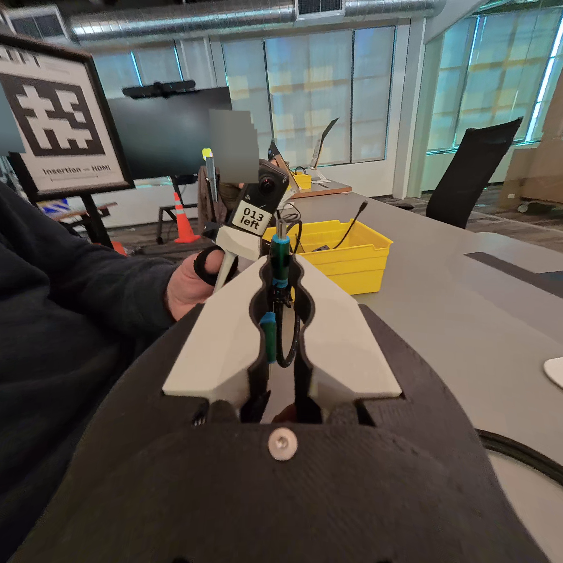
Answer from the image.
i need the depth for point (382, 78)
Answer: 431.2 centimetres
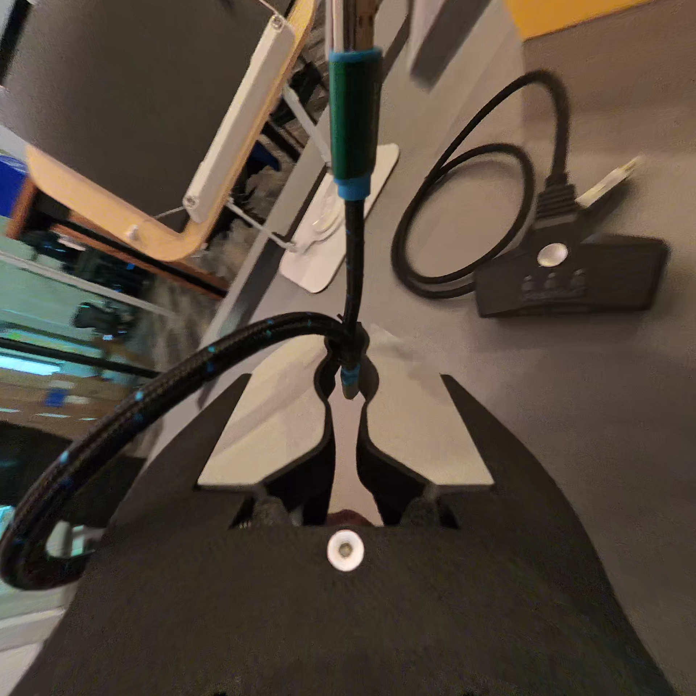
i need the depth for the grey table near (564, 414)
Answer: 18.0 centimetres
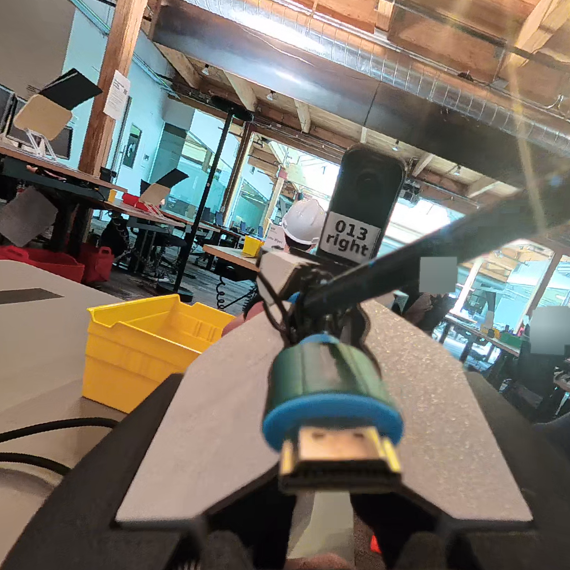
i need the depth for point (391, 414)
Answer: 6.0 centimetres
